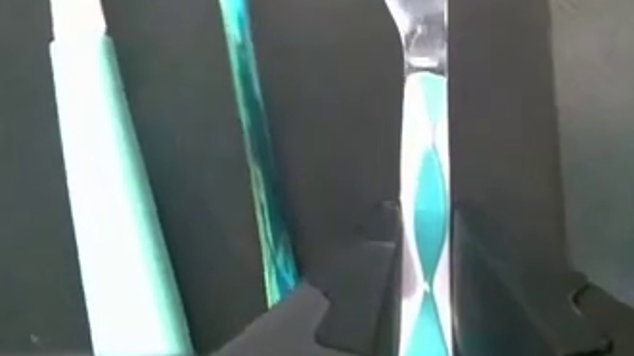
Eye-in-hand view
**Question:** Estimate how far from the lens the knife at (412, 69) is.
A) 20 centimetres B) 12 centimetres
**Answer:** B)

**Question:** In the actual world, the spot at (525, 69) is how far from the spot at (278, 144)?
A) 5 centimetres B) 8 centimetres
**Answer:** A)

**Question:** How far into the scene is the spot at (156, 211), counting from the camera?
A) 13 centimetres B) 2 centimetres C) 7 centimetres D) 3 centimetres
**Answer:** A)

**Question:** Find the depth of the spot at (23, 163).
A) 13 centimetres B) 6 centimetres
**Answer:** A)

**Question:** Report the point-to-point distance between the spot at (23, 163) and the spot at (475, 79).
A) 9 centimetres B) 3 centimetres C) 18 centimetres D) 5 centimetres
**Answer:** A)

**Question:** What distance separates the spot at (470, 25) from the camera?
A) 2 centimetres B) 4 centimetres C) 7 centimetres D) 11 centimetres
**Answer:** D)

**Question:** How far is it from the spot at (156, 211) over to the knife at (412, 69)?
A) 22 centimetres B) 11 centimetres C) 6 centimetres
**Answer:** C)

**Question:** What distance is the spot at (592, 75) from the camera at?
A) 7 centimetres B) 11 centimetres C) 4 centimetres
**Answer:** B)

